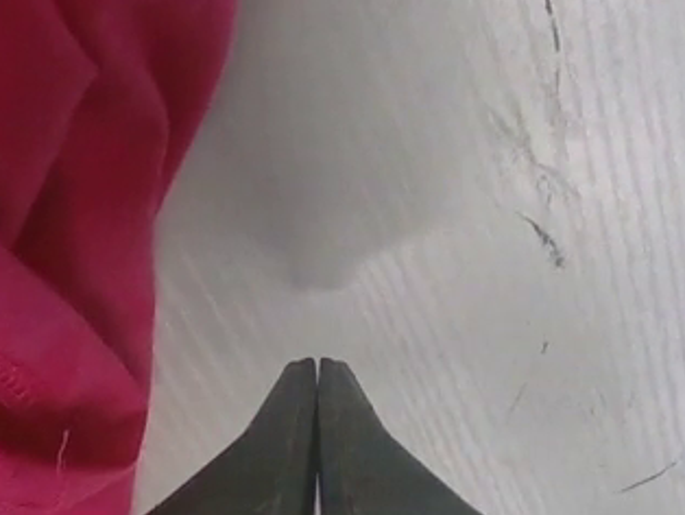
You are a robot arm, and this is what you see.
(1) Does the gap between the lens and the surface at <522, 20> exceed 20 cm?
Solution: No
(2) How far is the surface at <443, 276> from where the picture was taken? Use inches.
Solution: 6.3 in
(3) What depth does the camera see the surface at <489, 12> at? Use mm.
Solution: 135 mm
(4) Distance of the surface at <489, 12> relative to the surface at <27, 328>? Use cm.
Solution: 8.8 cm
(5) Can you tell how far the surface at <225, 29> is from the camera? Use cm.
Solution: 12.9 cm
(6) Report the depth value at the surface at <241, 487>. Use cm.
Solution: 8.8 cm
